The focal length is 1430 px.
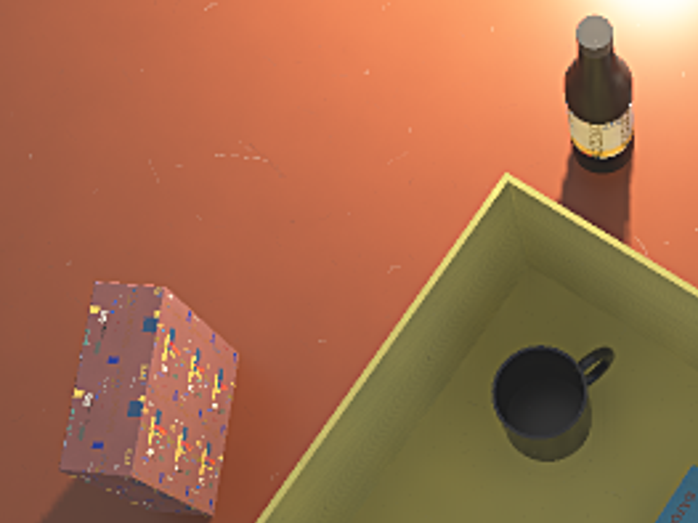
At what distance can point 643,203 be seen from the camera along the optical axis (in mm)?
1329

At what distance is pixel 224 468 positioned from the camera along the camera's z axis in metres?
1.33

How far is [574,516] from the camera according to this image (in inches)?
49.12

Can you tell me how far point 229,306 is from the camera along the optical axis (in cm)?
137.8

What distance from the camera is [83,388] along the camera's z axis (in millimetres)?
1150
